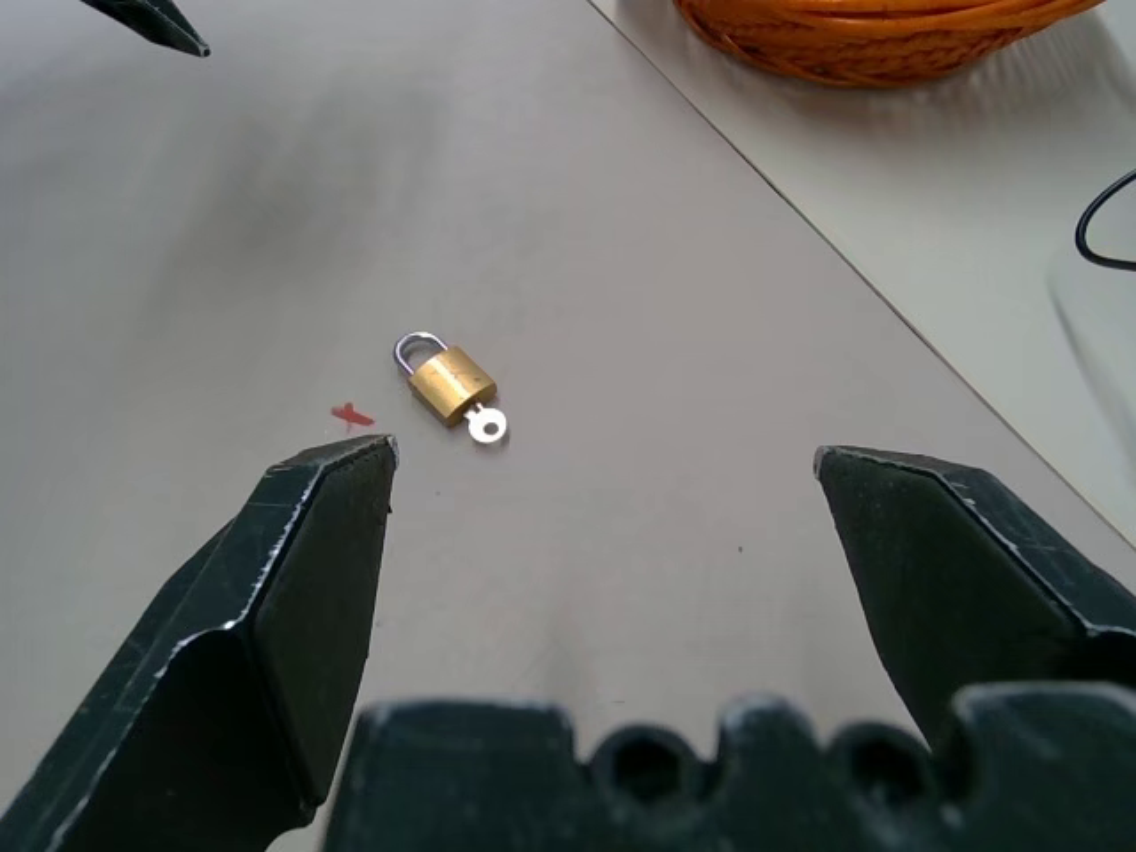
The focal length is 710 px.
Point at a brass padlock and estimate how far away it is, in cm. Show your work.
Position in the image: (448, 382)
Edge pixels: (431, 407), (475, 363)
Span in the image = √((475 - 431)² + (407 - 363)²) = 62 px
Actual span ≈ 2.2 cm
Depth = focal length × actual span / span in the image = 710 × 2.2 / 62 = 25.2 cm
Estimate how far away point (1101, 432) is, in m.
0.26
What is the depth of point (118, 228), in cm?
28.0
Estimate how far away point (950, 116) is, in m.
0.36
